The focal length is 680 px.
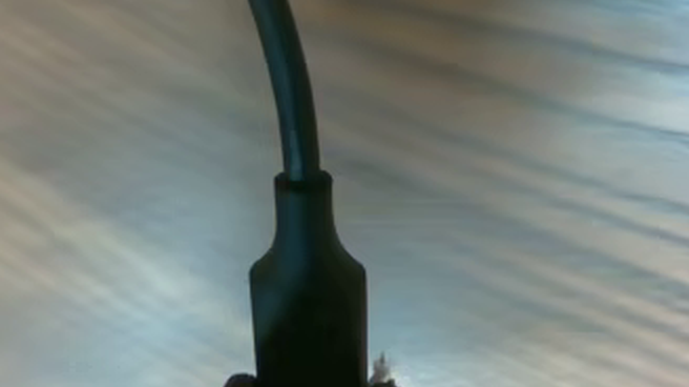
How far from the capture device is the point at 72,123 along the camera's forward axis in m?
0.145

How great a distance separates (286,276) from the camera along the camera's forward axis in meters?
0.087

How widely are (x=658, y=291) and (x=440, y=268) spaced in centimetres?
4.3

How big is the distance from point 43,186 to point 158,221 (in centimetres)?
2.8

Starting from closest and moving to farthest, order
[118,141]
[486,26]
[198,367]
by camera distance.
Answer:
[486,26] < [118,141] < [198,367]

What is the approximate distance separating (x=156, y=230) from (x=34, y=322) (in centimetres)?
4.6

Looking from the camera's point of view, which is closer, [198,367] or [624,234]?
[624,234]

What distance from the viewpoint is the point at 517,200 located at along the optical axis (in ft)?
0.445

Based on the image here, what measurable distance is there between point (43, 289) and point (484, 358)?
0.106m

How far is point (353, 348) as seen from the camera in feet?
0.295

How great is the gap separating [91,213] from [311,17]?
6.9 centimetres

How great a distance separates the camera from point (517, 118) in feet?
0.423

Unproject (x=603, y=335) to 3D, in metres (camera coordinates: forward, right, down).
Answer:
(0.144, 0.054, 0.030)

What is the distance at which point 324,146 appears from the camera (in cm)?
13.7

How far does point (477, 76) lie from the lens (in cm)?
12.7

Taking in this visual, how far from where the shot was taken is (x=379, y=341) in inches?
6.06

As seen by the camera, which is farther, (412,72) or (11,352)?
(11,352)

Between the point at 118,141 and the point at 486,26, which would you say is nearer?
the point at 486,26

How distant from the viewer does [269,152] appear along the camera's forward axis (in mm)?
140

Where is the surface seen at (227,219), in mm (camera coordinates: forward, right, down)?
(148, -25, 6)

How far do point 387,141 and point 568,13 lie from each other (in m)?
0.040

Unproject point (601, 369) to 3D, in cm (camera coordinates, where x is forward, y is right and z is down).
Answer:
(14.8, 5.5, 3.7)

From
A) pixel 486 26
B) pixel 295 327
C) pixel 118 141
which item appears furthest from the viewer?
pixel 118 141
